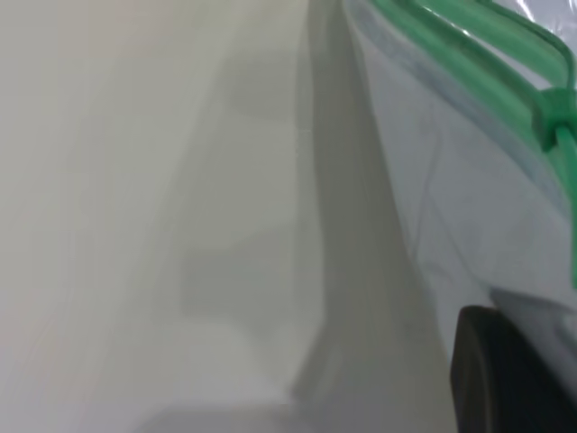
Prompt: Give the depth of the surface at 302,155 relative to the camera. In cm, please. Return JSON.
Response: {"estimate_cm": 25.0}

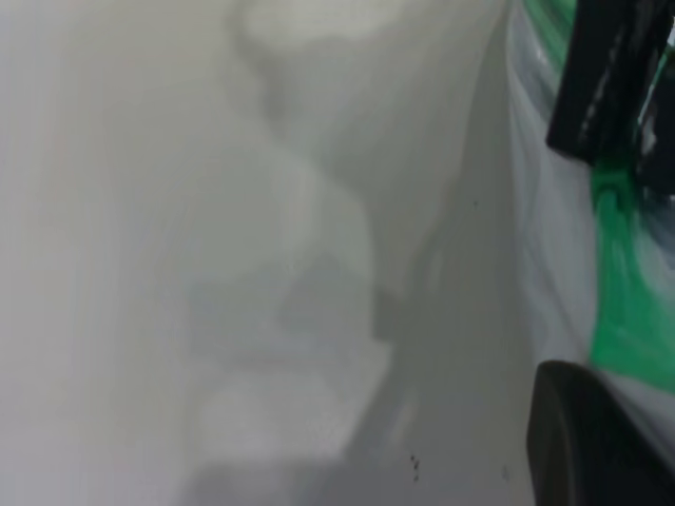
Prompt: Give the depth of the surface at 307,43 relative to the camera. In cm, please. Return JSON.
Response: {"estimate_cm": 26.1}

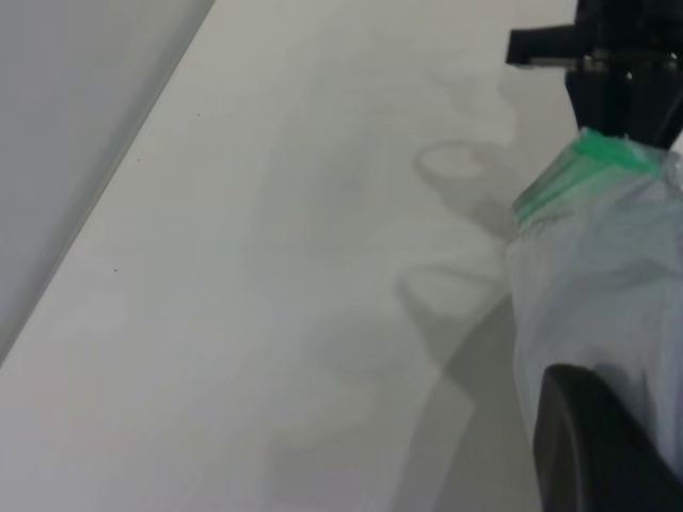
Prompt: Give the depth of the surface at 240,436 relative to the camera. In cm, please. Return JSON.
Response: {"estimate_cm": 31.9}

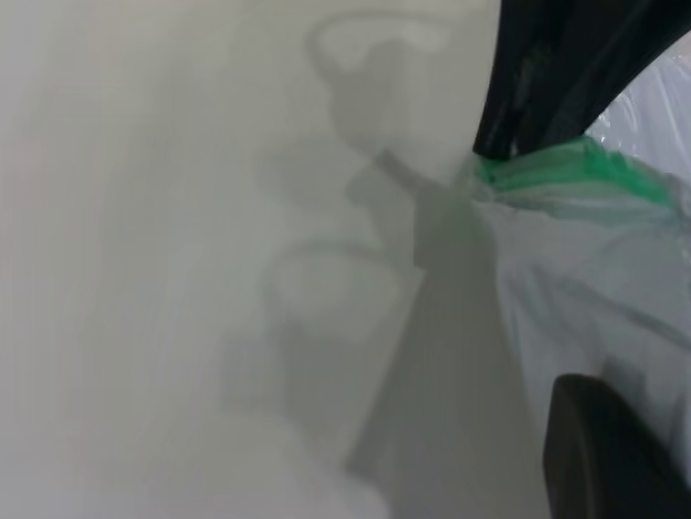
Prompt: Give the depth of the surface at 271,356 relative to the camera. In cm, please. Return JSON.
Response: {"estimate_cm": 26.0}

